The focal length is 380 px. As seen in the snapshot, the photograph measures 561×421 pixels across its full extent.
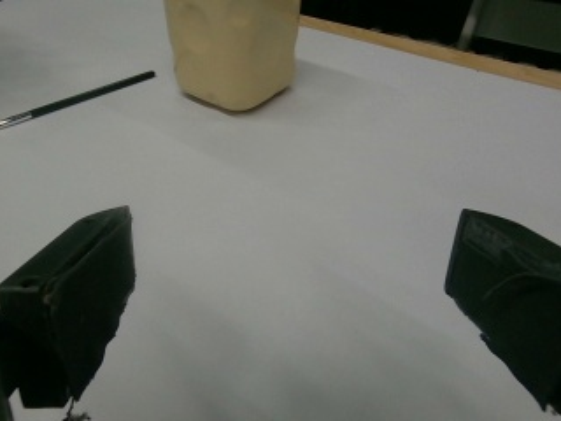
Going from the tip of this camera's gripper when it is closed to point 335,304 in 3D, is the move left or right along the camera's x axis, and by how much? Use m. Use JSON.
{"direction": "right", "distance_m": 0.025}

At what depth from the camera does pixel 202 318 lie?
0.171 metres

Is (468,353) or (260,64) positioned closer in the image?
(468,353)

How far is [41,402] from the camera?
0.219ft

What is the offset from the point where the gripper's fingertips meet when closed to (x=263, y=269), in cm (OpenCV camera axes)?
(-0.9, 2.3, 8.0)

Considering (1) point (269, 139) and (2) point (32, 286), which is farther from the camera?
(1) point (269, 139)

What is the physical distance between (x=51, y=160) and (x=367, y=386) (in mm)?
239

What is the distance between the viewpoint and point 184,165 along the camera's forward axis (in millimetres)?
252

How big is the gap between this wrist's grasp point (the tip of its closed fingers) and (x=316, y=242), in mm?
98

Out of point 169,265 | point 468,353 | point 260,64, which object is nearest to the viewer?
point 468,353

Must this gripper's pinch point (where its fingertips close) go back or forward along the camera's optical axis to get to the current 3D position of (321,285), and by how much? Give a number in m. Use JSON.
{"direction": "forward", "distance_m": 0.075}

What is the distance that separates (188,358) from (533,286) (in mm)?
130

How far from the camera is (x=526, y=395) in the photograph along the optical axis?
0.156 metres

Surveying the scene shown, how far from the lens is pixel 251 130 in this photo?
0.286 meters

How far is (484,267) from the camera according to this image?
8.3 centimetres

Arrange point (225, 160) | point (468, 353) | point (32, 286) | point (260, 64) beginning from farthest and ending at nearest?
point (260, 64), point (225, 160), point (468, 353), point (32, 286)

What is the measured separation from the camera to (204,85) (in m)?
0.290

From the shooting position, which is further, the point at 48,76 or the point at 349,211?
the point at 48,76

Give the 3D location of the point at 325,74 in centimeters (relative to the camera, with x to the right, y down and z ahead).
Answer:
(4.1, -12.7, 36.0)

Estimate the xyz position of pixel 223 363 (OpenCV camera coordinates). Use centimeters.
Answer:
(-2.4, 6.4, 15.7)

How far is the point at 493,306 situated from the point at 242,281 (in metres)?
0.124

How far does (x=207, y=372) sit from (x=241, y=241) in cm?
7.3

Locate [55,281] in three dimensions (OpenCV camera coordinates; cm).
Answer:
(-3.8, 1.2, 6.1)

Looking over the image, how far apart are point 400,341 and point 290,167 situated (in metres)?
0.129

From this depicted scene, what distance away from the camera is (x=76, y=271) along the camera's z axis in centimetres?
6.6

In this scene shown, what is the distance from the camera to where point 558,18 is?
1.384 metres

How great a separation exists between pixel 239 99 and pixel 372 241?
5.88 inches
